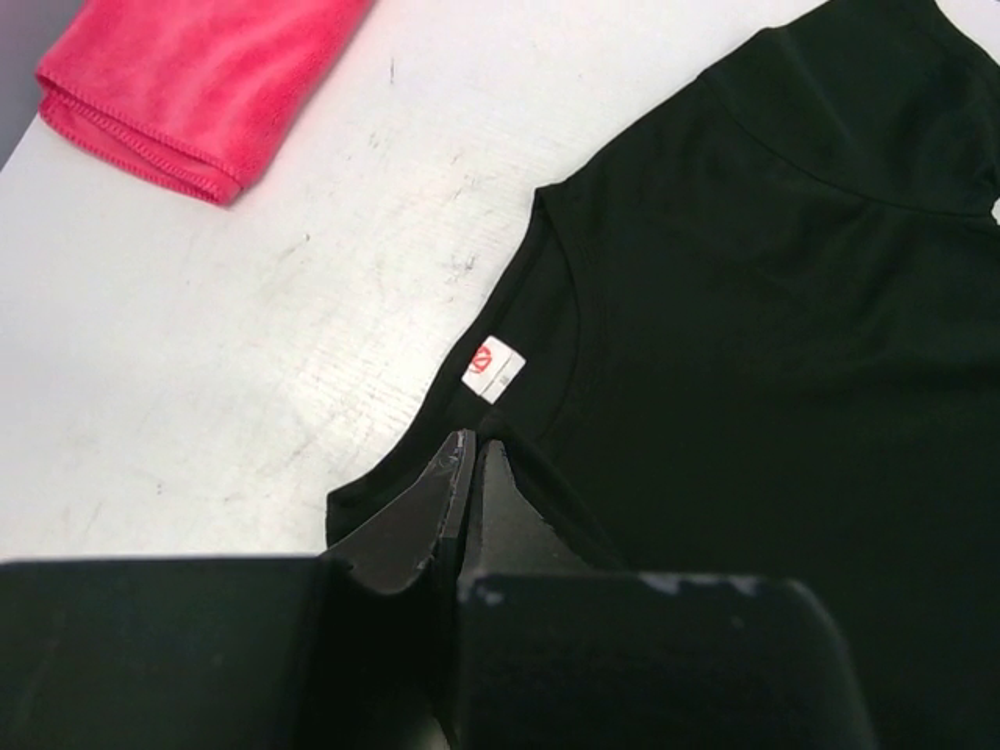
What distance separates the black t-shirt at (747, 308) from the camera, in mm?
Approx. 334 millimeters

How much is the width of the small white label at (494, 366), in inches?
Approx. 0.9 inches

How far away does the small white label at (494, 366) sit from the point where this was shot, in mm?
Approx. 332 millimeters

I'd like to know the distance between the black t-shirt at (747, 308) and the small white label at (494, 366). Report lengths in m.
Approx. 0.142 meters

